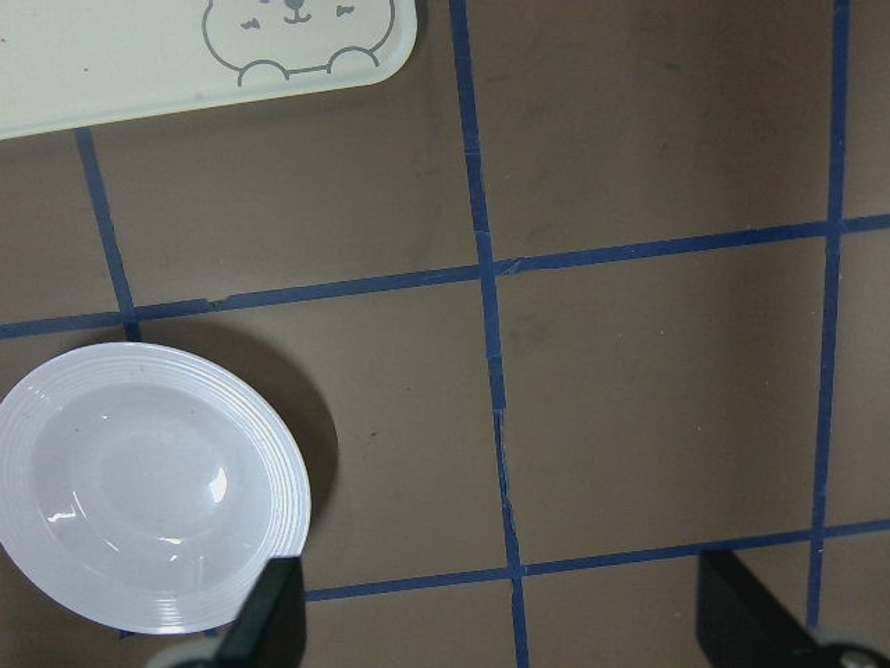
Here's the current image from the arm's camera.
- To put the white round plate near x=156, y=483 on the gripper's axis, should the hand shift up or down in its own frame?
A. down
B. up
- A.
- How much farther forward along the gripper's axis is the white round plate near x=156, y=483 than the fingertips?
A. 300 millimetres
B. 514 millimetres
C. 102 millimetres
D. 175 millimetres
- A.
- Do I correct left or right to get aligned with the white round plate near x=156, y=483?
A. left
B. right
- A.
